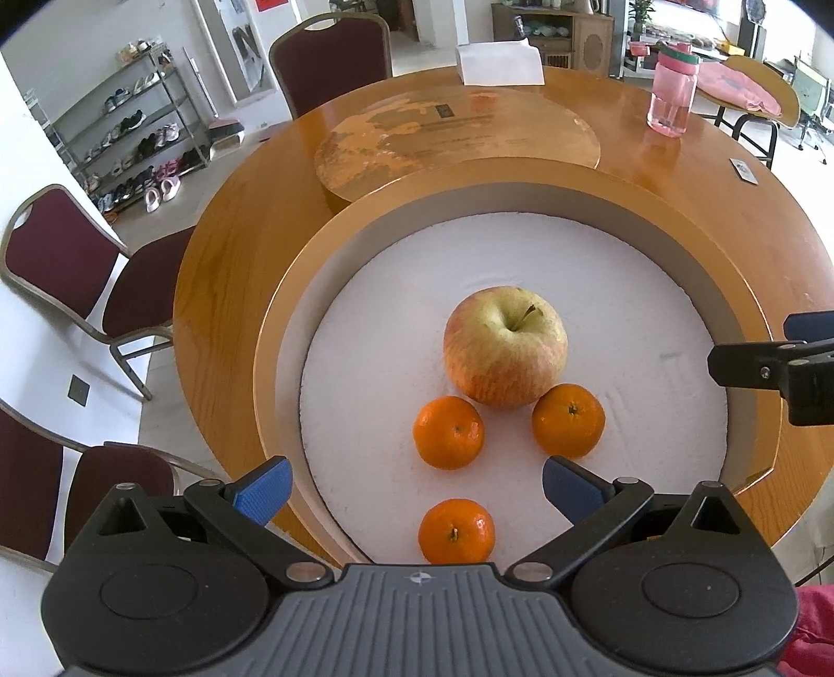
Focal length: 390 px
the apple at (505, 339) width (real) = 3 inches
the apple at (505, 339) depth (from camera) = 9 inches
